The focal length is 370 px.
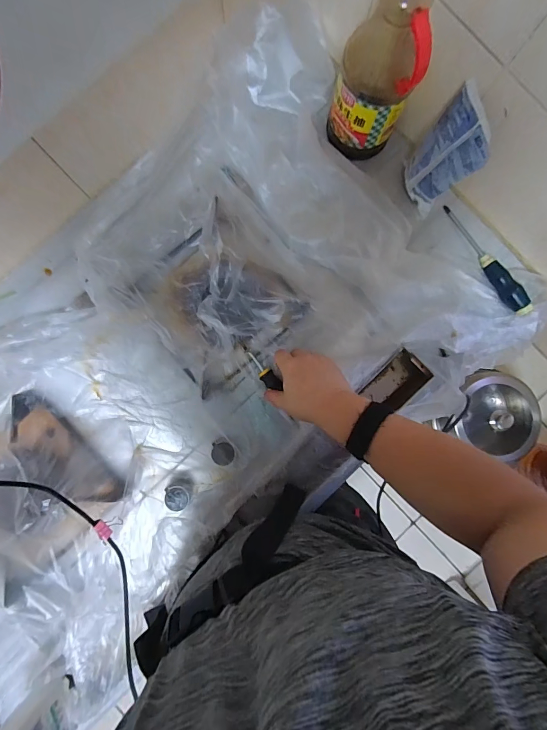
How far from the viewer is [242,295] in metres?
0.515

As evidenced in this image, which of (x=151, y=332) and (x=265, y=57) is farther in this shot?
(x=265, y=57)

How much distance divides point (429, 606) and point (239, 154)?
616 millimetres

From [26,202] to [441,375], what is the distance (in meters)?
0.673

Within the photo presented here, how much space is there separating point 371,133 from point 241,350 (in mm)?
364

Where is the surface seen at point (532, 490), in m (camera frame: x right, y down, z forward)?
(0.226, 0.110, 0.321)

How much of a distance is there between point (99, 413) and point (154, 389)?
0.289 ft

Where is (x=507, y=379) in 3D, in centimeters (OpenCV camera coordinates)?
(72.7, 4.5, 114.0)

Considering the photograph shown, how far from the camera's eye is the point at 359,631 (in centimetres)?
22.1

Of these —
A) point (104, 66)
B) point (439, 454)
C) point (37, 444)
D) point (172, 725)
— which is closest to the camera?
point (172, 725)

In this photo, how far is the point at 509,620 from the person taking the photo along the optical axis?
0.220 m

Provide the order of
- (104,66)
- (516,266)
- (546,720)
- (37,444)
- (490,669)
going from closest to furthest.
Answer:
1. (546,720)
2. (490,669)
3. (104,66)
4. (37,444)
5. (516,266)

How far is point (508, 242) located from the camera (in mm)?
587

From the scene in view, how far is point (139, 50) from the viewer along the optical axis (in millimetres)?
459

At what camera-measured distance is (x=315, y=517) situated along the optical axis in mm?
452

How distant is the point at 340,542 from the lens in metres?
0.392

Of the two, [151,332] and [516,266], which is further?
[516,266]

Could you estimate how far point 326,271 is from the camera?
56.1cm

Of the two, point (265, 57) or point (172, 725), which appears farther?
point (265, 57)

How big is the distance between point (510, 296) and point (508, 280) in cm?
2.5

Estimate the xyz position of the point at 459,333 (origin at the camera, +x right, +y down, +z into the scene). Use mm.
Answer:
(270, -45, 532)

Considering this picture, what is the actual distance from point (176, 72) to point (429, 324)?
1.575 ft

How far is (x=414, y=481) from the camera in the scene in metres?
0.383
